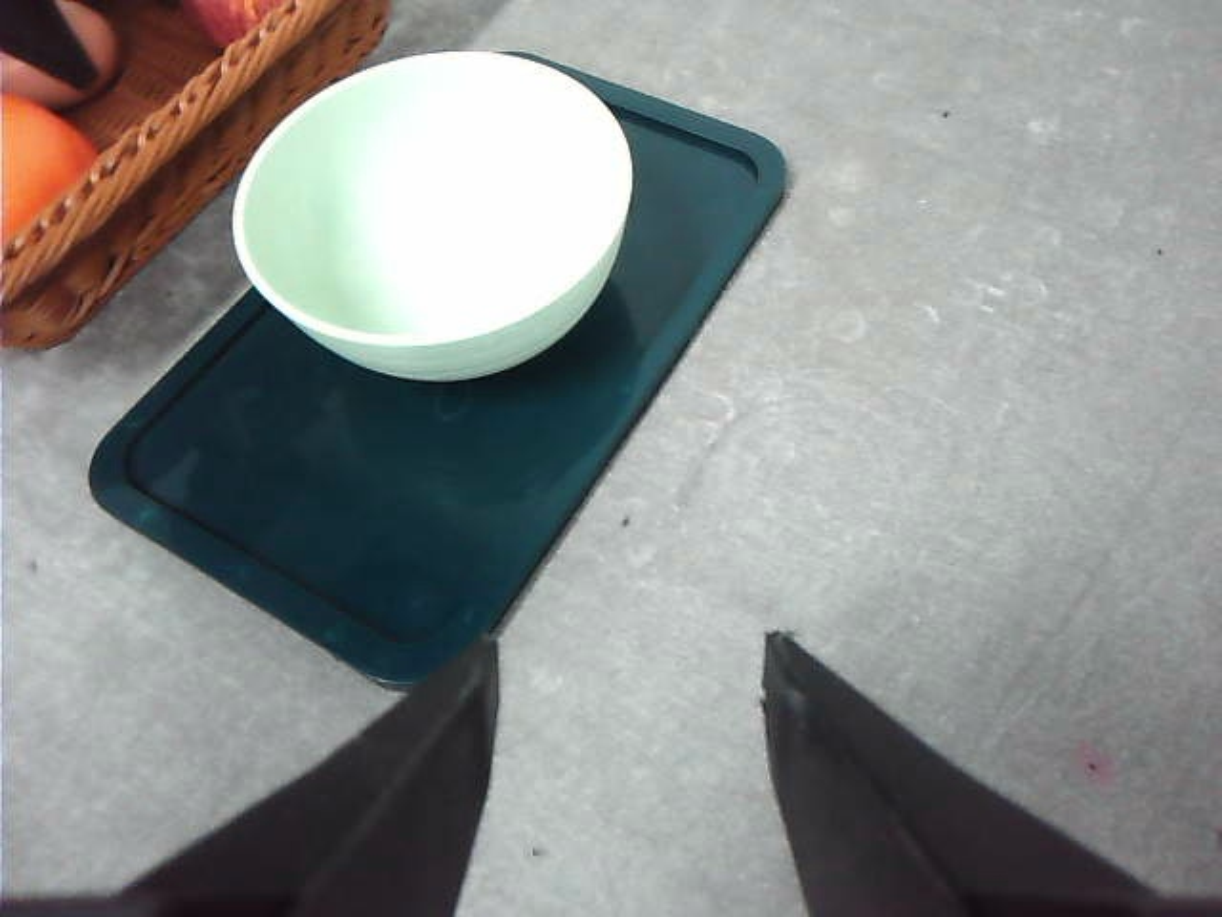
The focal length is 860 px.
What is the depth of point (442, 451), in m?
0.31
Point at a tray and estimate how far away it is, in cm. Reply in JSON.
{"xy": [384, 511], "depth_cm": 30.1}
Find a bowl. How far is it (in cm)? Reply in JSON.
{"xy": [430, 214], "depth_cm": 34.2}
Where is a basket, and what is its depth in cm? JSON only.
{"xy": [176, 128], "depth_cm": 31.8}
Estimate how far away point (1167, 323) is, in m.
0.33
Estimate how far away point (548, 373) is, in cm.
32.6
